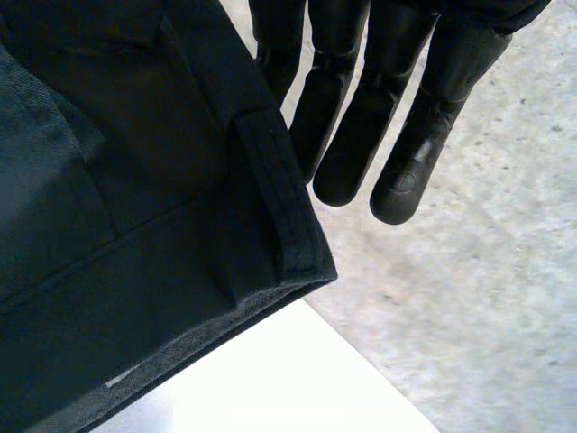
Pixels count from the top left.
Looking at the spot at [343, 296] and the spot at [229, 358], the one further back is the spot at [343, 296].
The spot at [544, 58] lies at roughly 18.5 inches from the camera.
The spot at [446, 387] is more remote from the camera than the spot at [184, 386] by 9.9 inches.
